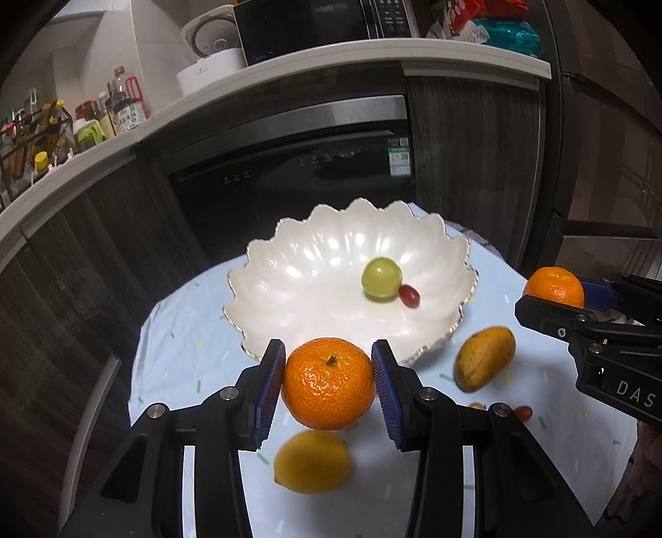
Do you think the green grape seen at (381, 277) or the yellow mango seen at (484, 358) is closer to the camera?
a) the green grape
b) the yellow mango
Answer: b)
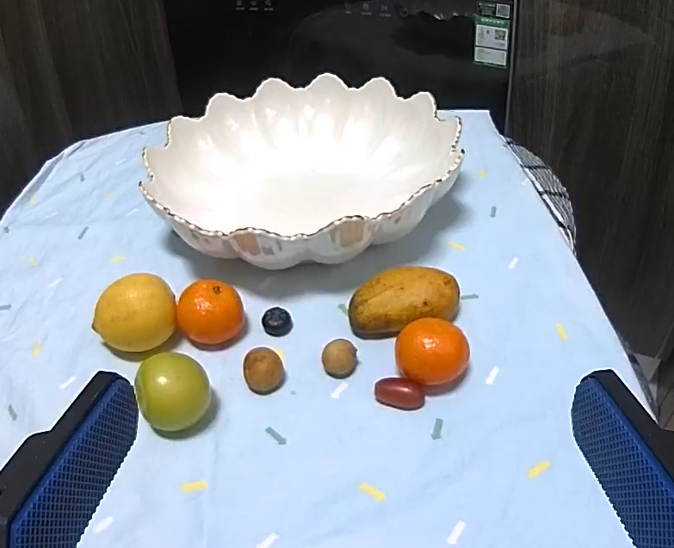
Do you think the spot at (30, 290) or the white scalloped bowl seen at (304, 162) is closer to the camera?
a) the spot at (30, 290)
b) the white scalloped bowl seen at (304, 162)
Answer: a)
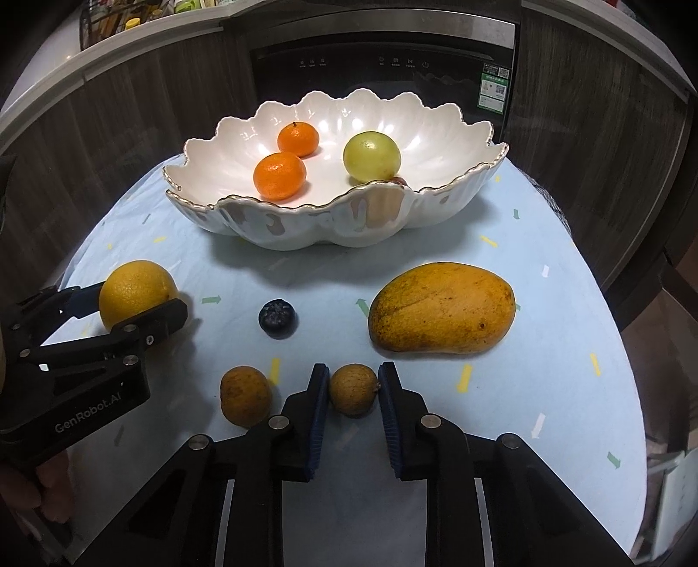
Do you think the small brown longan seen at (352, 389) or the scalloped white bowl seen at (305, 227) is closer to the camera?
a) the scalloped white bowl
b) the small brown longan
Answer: b)
